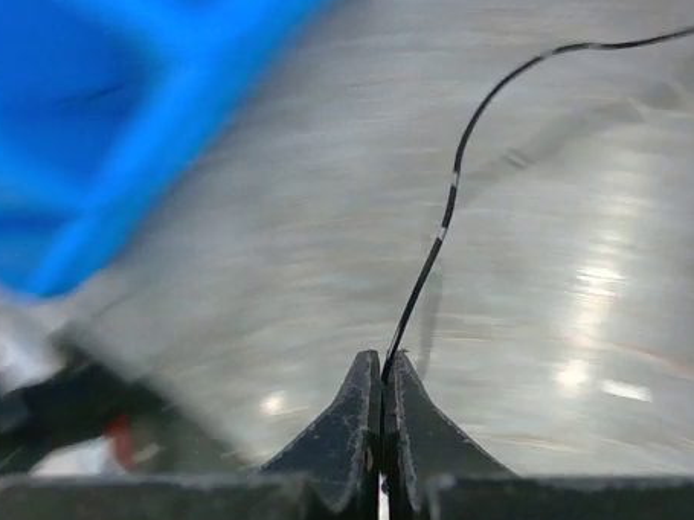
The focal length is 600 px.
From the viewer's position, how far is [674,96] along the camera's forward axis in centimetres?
19.6

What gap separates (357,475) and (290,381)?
0.935 feet

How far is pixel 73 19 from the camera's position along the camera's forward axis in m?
0.434

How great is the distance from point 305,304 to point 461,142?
0.132 m

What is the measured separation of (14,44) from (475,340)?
1.113 feet

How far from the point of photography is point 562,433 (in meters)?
0.235

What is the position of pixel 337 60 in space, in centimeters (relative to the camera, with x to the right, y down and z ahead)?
(-0.4, -9.9, 30.4)

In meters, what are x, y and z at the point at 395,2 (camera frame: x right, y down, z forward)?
(0.023, -0.117, 0.276)

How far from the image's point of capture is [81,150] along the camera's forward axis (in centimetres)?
38.4

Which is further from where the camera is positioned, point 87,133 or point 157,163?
point 87,133

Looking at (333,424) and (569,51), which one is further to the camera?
(569,51)

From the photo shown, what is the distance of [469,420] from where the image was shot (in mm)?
267

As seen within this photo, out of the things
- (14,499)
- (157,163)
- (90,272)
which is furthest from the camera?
(90,272)

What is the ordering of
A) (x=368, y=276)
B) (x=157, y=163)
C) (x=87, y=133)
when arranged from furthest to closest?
(x=87, y=133), (x=157, y=163), (x=368, y=276)

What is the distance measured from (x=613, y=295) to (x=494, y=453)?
0.092m

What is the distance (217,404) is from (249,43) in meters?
0.241

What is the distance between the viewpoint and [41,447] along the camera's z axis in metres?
0.451

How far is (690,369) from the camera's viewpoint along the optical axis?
0.199 m

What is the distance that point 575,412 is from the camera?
0.756 feet

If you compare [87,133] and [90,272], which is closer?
[87,133]

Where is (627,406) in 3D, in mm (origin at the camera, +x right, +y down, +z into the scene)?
(106, 55, 215)

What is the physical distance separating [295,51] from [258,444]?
0.239 metres

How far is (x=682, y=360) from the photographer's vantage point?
0.200 metres
